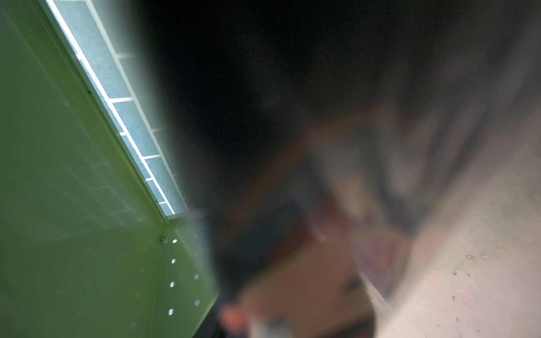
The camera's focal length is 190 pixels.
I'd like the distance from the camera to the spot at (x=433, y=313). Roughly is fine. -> approx. 18 cm
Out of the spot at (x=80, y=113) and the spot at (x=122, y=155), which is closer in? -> the spot at (x=80, y=113)
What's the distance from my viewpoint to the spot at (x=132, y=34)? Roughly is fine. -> approx. 28 cm
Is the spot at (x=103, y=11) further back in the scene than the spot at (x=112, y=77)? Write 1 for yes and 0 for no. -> 0
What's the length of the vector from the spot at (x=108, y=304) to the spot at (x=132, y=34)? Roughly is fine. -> approx. 34 cm
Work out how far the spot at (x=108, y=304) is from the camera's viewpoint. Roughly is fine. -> approx. 23 cm
